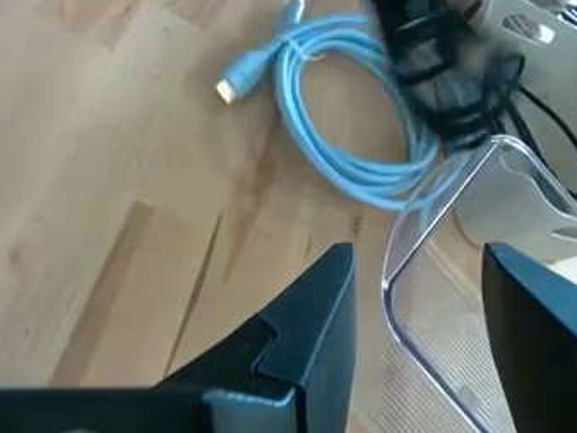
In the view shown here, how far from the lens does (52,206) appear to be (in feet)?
0.92

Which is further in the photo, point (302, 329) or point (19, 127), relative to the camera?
point (19, 127)

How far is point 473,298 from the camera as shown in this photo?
1.236ft

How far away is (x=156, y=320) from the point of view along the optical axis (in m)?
0.28

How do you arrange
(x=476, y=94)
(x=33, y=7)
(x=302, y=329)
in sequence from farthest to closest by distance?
(x=33, y=7) → (x=476, y=94) → (x=302, y=329)

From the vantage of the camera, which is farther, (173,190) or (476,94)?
(173,190)

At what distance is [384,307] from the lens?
0.34m

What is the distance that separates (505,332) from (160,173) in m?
0.24

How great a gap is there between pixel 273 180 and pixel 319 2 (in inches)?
6.58

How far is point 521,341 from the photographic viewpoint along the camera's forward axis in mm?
90

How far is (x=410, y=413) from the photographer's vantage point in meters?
0.32

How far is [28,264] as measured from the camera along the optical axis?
26.7 cm

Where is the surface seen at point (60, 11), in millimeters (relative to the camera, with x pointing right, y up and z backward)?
(-123, 113, -321)

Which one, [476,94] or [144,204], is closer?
[476,94]

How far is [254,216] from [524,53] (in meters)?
0.28

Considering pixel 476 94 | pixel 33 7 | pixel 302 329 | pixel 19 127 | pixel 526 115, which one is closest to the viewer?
pixel 302 329

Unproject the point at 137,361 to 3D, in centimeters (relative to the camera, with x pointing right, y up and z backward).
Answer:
(-6.6, -6.5, -27.1)

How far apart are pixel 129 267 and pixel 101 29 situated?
0.14 meters

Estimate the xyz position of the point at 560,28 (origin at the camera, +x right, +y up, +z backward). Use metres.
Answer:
(0.228, 0.158, -0.430)

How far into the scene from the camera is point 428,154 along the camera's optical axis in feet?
1.24

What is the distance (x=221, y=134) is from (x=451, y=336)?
0.19 metres

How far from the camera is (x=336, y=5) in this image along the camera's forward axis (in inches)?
16.90

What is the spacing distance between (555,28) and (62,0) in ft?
1.20
